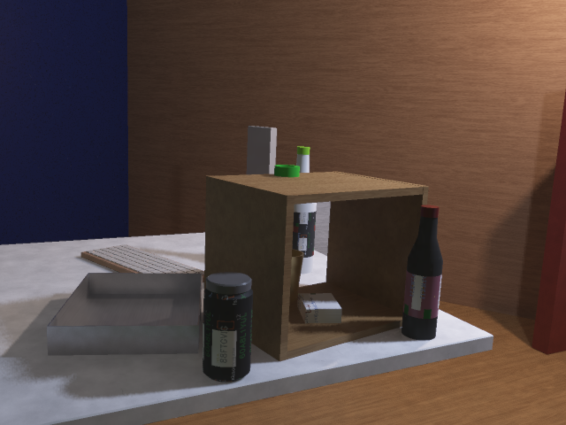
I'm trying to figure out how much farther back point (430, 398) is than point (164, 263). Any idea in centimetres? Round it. 104 centimetres.
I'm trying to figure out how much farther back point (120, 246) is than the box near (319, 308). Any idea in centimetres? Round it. 46 centimetres.
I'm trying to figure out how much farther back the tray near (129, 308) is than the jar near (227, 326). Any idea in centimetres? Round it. 28 centimetres.
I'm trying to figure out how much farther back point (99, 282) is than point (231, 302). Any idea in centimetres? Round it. 35 centimetres.
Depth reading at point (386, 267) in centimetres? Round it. 106 centimetres.
